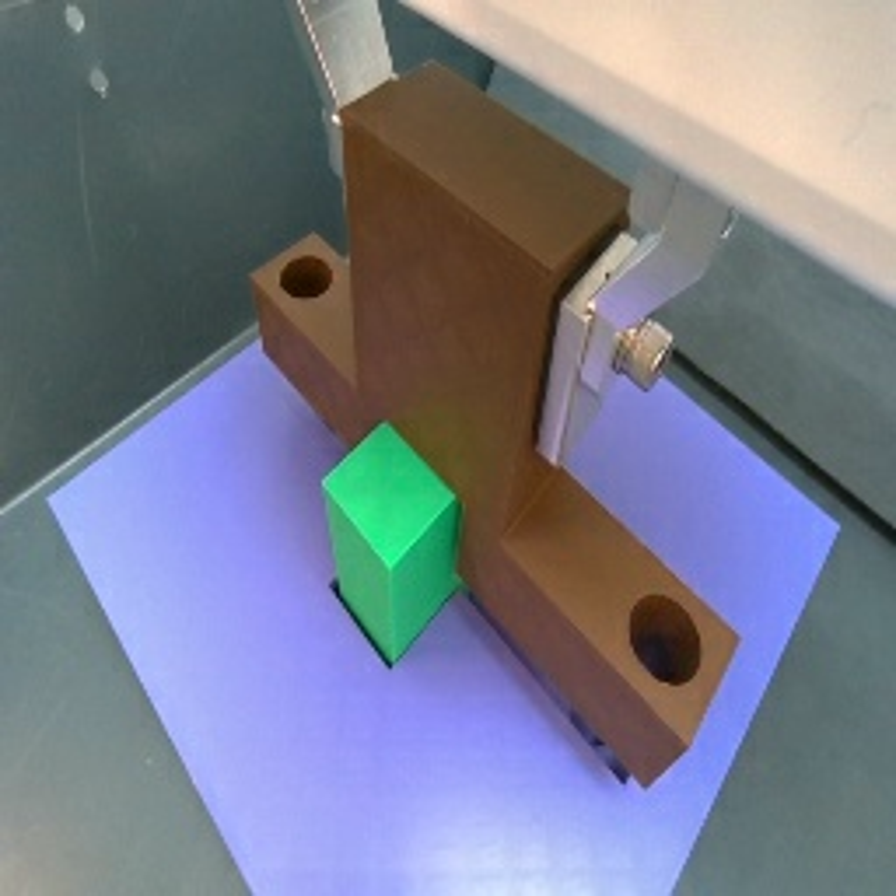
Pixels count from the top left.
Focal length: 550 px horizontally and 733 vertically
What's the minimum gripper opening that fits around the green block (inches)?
about 2.3 in

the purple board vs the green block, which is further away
the purple board

